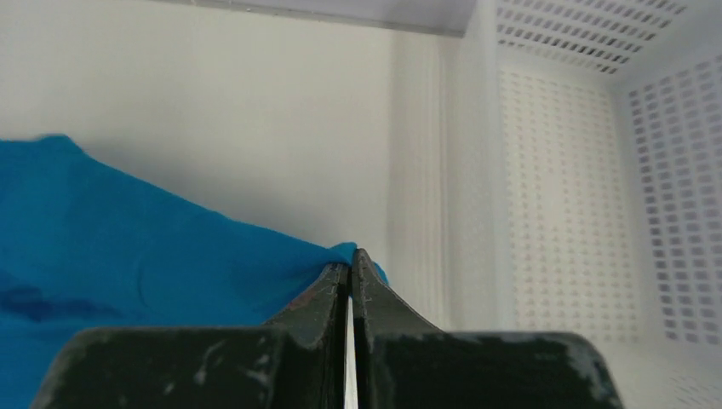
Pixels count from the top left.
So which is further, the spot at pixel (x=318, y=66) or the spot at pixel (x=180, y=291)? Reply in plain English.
Out of the spot at pixel (x=318, y=66) and the spot at pixel (x=180, y=291), the one further from the camera is the spot at pixel (x=318, y=66).

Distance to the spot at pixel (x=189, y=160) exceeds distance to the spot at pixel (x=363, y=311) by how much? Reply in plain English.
From the viewpoint, the spot at pixel (x=189, y=160) is farther than the spot at pixel (x=363, y=311) by approximately 7.2 inches.

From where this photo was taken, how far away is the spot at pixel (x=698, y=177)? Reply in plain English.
The spot at pixel (x=698, y=177) lies at roughly 13.0 inches from the camera.

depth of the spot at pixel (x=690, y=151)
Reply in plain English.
The distance from the camera to the spot at pixel (x=690, y=151) is 13.3 inches.

